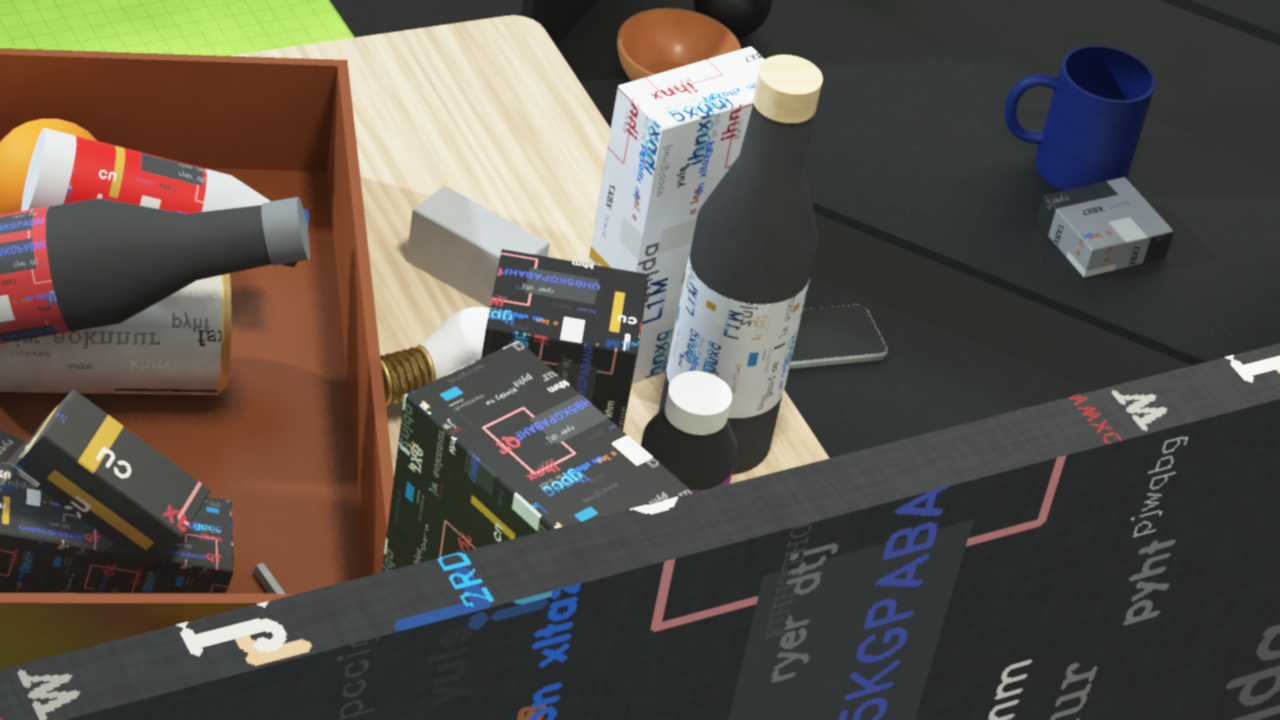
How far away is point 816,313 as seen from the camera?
2.98 metres

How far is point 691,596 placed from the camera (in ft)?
2.77

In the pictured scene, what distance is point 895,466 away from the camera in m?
0.87

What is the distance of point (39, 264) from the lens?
1.50 m

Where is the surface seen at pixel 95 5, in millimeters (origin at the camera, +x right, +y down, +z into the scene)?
(-313, -204, 1861)

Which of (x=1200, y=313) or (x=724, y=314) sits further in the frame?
(x=1200, y=313)

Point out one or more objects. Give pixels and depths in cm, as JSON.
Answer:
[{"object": "block", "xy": [465, 242], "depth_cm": 169.3}]

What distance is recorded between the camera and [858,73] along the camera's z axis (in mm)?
2758

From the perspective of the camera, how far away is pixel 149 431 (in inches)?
62.93

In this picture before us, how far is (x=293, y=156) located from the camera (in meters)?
1.76

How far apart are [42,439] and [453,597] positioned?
0.65m

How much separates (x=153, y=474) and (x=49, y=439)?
5.0 cm

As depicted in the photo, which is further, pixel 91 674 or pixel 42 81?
pixel 42 81

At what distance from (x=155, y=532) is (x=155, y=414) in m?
0.17

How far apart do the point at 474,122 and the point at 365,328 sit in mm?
286

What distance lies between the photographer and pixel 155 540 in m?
1.45

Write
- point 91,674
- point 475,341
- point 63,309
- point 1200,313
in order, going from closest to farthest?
point 91,674, point 63,309, point 475,341, point 1200,313

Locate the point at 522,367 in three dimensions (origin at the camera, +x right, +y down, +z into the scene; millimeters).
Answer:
(-48, 3, 1332)
